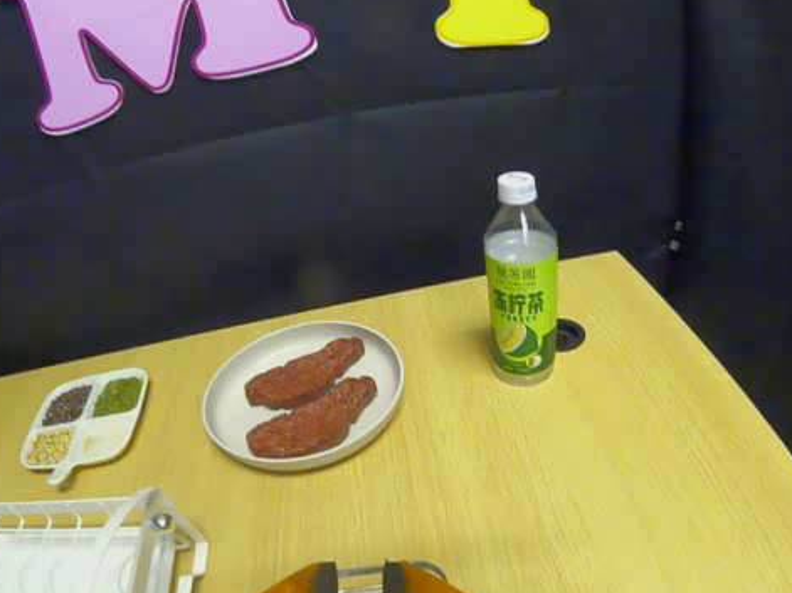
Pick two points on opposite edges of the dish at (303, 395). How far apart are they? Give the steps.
Real size ≈ 20.2 cm
Edge pixels: (210, 439), (397, 353)
Size in the image = √((397 - 210)² + (439 - 353)²) = 206 px
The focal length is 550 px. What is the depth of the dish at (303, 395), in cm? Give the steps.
Depth = focal length × real size / size in the image = 550 × 20.2 / 206 = 53.9 cm
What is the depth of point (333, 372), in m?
0.529
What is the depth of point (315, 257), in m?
0.732
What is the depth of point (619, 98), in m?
0.649
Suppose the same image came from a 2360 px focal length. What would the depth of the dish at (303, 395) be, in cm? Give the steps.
Depth = focal length × real size / size in the image = 2360 × 20.2 / 206 = 231.4 cm
